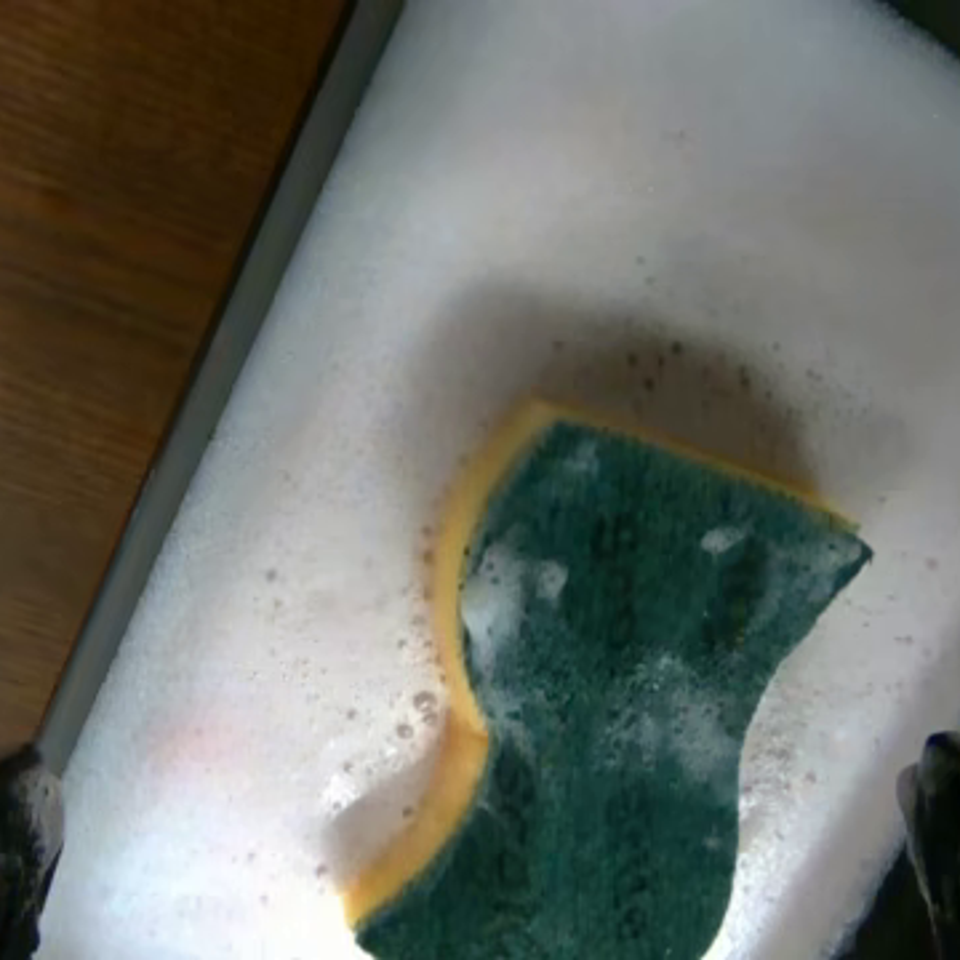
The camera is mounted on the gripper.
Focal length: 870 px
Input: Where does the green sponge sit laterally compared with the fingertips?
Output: 2.8 centimetres right
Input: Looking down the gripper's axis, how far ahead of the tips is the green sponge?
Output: 6.1 centimetres
